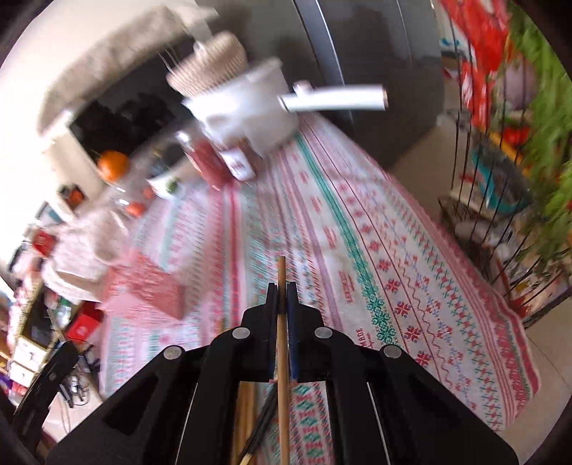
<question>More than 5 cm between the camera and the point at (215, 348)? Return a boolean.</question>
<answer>True</answer>
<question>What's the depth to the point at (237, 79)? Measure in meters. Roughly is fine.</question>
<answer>0.32 m</answer>
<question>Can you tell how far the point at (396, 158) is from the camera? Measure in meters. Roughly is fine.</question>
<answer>0.72 m</answer>
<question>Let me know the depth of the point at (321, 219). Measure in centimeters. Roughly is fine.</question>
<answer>30 cm</answer>
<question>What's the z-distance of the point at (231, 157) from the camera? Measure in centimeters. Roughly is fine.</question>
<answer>36 cm</answer>
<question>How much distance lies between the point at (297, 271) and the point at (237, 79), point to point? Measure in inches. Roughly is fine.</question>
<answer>14 in</answer>
